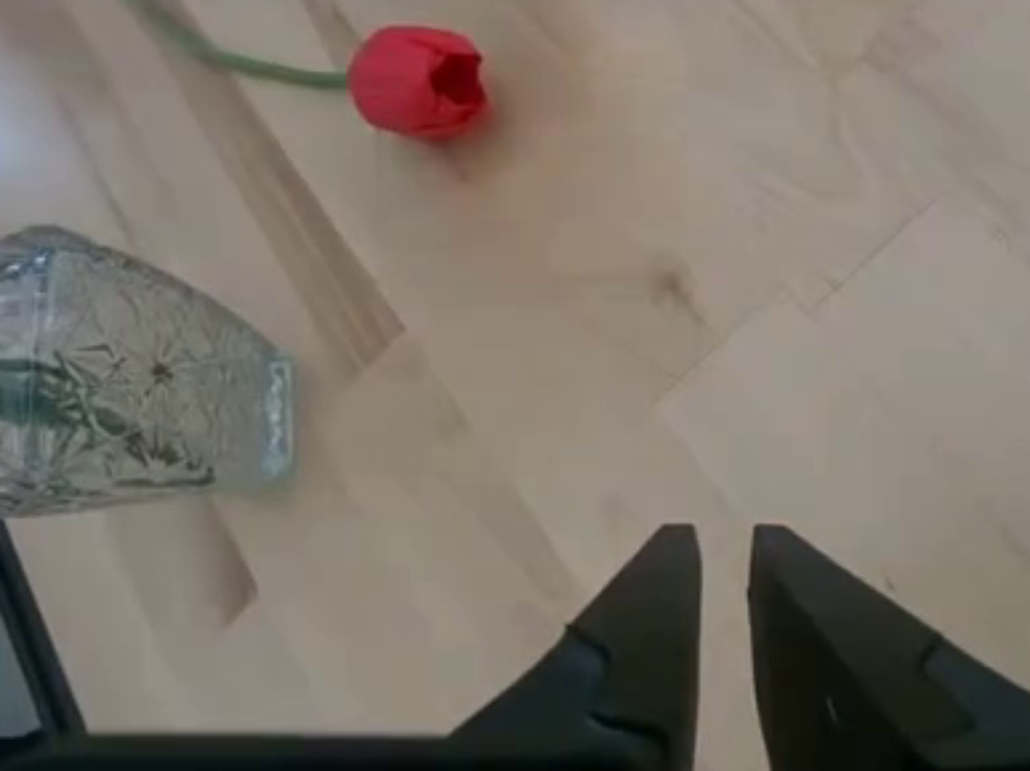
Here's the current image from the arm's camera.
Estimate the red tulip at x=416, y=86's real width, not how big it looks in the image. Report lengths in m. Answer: 0.041
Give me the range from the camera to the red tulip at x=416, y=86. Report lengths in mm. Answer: 248
